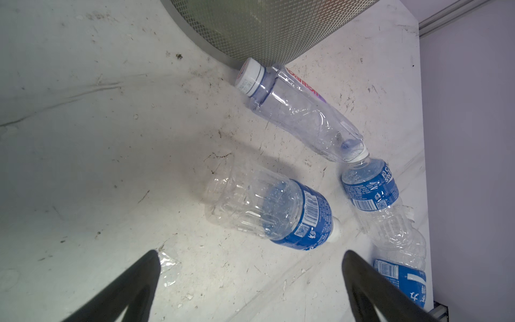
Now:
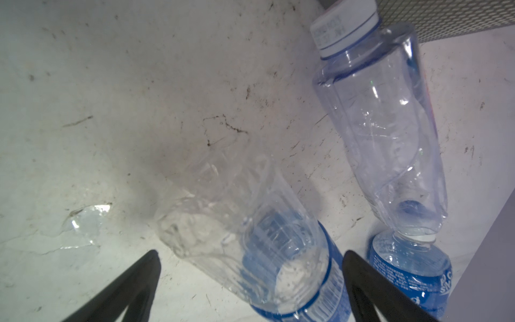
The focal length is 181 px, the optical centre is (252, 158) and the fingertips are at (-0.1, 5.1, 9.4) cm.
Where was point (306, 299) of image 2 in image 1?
[299, 214]
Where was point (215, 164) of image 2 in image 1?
[221, 180]
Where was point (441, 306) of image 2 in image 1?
[392, 190]
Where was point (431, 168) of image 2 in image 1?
[332, 118]
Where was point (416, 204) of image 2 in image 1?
[348, 140]
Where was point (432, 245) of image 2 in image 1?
[370, 158]
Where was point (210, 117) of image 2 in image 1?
[206, 157]
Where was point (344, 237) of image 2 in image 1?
[321, 185]
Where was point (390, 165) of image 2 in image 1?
[312, 128]
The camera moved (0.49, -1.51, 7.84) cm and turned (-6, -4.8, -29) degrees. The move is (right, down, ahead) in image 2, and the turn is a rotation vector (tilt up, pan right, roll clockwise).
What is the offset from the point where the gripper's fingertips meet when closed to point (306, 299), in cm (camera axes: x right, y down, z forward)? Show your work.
Same point in image 1: (299, 214)
Lens distortion: small
With the camera's turn undone = (299, 214) rotated by (6, 4.8, 29) degrees = (285, 214)
Disparity in y = 214 - 299 = -85 px
Pixels from centre = 214 - 158 = 56 px
Depth = (focal length * move down - pixels from centre * move ahead) / disparity = (181 * (-1.51) - 56 * 7.84) / (-85) = (-273.31 - 439.04) / (-85) = -712.35 / (-85) = 8.4 cm
Right of the camera ~ 2.5 cm
Down from the camera ~ 6.1 cm
Offset = (right, down, depth) - fingertips = (2.5, 6.1, 8.4) - (-0.1, 5.1, 9.4) = (2.6, 1.0, -1.0) cm
Would the fingertips close on that exact spot? maybe
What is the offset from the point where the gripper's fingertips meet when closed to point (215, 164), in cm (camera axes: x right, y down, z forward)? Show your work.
Same point in image 1: (221, 180)
Lens distortion: small, but non-square pixels can throw off triangulation
Depth ~ 12.2 cm
Right of the camera = (x - centre x) * depth / focal length = (215 - 252) * 12.2 / 181 = -2.5 cm
Down from the camera = (y - centre y) * depth / focal length = (164 - 158) * 12.2 / 181 = 0.4 cm
Offset = (right, down, depth) - fingertips = (-2.5, 0.4, 12.2) - (-0.1, 5.1, 9.4) = (-2.4, -4.7, 2.8) cm
Would the fingertips close on that exact spot? no
